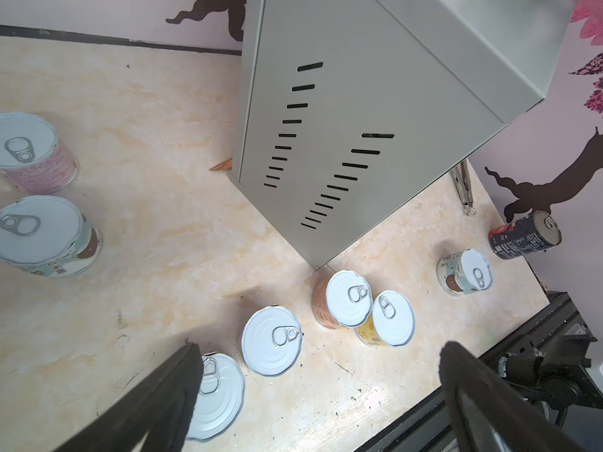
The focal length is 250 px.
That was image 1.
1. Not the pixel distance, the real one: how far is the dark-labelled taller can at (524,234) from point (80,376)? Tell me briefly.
Approximately 757 mm.
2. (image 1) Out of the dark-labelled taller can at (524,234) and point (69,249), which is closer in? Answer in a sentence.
Pretty sure it's point (69,249).
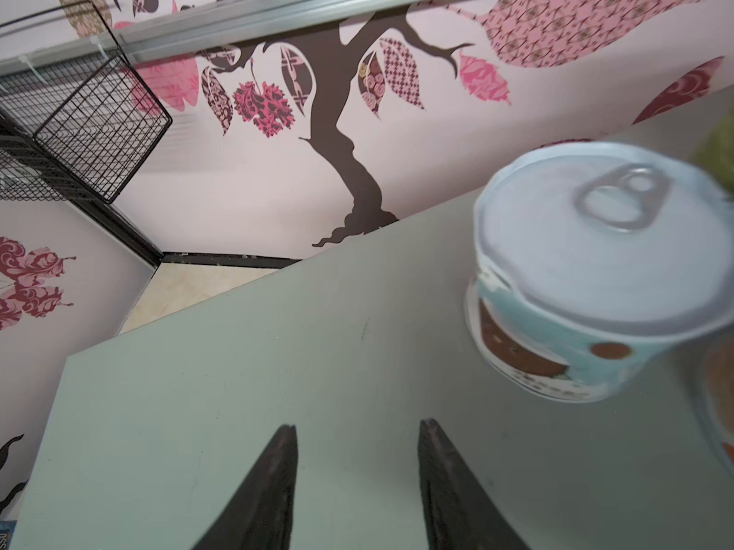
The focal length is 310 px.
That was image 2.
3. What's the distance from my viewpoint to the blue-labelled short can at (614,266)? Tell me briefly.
95 mm, roughly.
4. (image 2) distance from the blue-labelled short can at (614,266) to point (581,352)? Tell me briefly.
Close to 26 mm.
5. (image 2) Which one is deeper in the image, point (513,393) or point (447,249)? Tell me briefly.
point (447,249)
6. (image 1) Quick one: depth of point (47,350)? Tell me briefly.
306 mm.
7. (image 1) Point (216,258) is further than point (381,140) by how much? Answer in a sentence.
That's about 194 mm.
